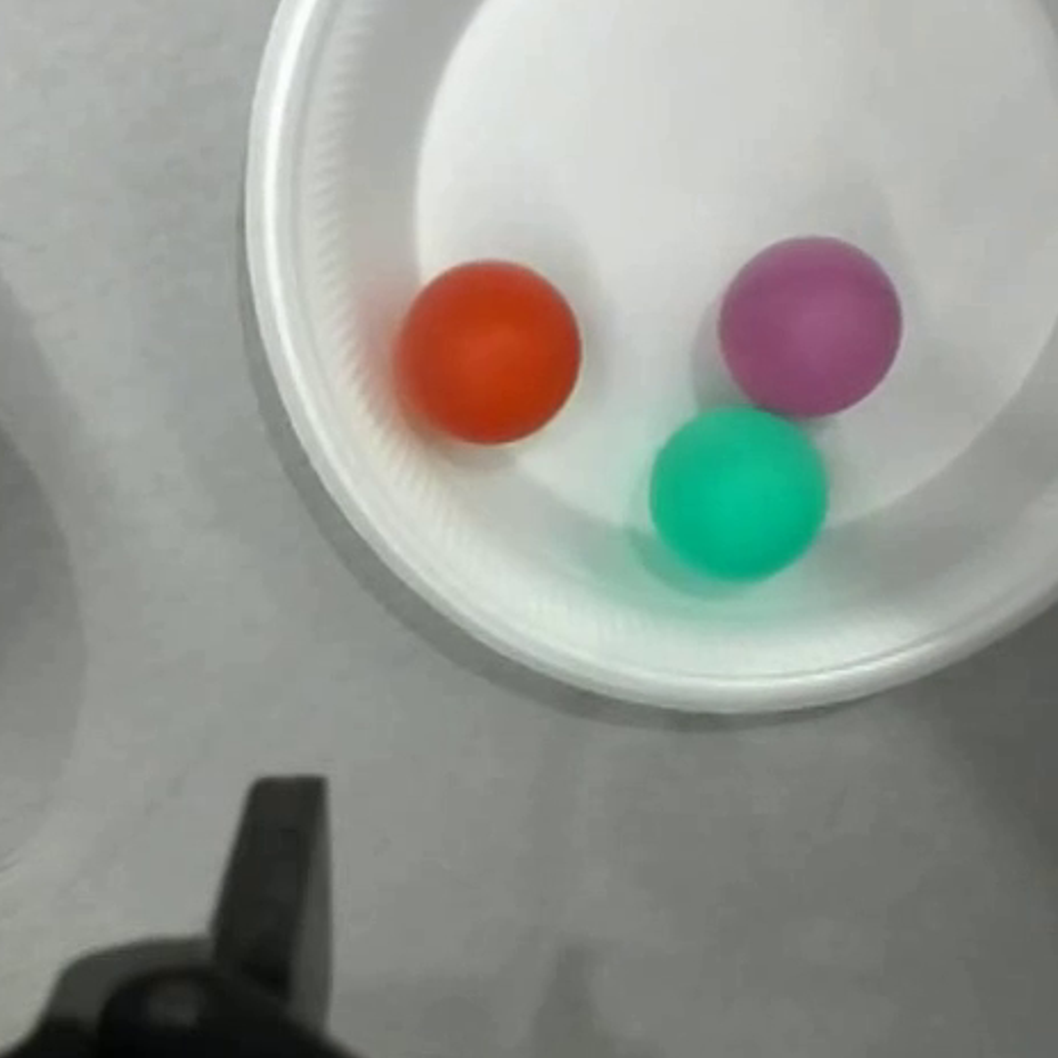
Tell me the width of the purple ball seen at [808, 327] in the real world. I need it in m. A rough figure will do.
0.04 m.
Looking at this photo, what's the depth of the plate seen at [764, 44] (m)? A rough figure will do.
0.37 m.
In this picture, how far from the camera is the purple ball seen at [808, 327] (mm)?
350 mm.
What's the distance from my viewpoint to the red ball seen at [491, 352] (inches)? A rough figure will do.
14 in.
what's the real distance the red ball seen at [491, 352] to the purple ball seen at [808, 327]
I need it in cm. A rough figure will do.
7 cm.
